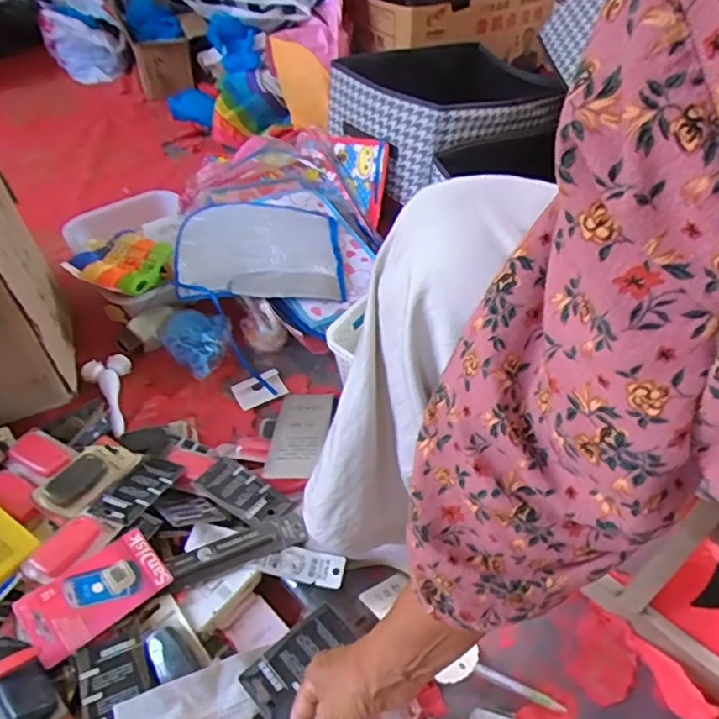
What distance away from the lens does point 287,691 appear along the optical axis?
530 millimetres

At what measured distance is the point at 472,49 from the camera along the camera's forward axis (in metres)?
1.252

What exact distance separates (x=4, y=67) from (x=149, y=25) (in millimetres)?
384

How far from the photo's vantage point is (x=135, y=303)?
886 mm

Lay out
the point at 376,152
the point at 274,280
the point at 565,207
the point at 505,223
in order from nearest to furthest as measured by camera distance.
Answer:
1. the point at 565,207
2. the point at 505,223
3. the point at 274,280
4. the point at 376,152

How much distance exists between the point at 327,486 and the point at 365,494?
3.4cm

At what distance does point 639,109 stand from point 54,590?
0.625 metres

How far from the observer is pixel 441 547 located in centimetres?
32.3

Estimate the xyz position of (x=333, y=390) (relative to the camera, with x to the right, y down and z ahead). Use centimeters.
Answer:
(-3.7, 4.5, 82.5)

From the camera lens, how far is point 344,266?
37.43 inches

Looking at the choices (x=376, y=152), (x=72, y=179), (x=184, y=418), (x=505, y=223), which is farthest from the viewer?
(x=72, y=179)

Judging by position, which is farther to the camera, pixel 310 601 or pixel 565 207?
pixel 310 601

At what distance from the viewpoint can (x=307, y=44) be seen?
1366 millimetres

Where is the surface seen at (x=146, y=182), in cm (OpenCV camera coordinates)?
(-47.4, -39.4, 128.2)

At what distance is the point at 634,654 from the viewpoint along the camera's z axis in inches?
23.04

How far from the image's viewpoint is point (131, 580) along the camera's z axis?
1.887ft

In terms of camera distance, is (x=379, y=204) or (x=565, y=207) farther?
(x=379, y=204)

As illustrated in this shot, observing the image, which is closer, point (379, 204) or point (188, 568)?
point (188, 568)

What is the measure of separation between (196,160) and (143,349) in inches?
23.50

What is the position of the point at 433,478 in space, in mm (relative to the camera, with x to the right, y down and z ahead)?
(42, 68, 329)

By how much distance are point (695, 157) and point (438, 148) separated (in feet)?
2.842

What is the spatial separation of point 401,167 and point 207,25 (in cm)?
79.4

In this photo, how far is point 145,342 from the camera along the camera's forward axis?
0.863 meters
